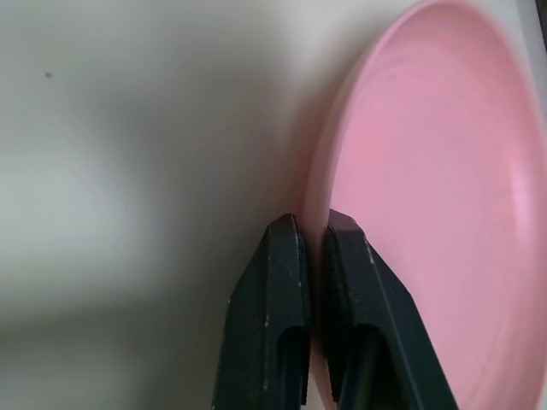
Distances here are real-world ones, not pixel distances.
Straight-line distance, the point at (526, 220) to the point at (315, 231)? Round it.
8 in
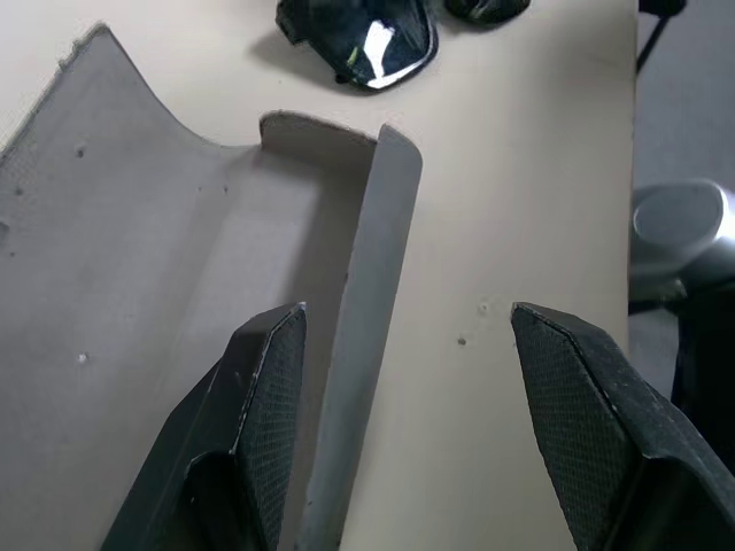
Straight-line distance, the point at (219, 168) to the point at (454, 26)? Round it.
5 in
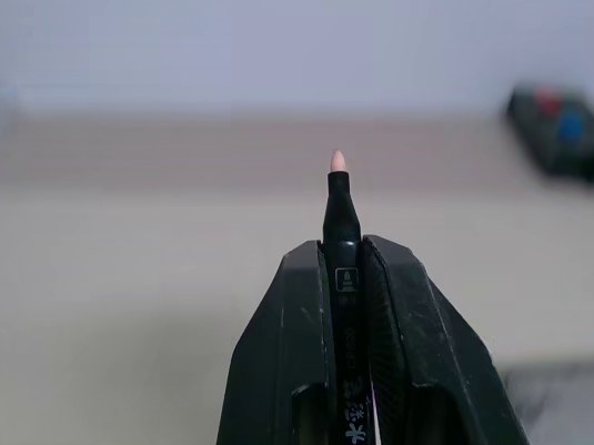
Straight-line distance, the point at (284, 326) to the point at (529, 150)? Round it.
21 in
